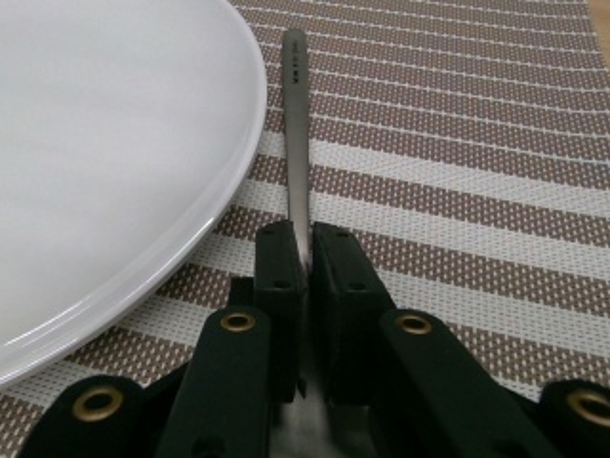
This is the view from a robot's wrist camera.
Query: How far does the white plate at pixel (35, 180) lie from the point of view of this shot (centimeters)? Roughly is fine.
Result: 12 centimeters
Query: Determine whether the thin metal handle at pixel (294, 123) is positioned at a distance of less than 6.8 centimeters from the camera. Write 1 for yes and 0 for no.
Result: 0
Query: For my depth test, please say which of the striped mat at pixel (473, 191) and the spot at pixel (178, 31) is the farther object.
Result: the spot at pixel (178, 31)
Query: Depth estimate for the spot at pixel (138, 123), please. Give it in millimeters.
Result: 137 millimeters
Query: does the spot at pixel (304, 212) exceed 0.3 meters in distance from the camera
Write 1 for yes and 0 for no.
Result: 0
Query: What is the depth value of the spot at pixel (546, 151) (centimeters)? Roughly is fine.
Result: 15 centimeters
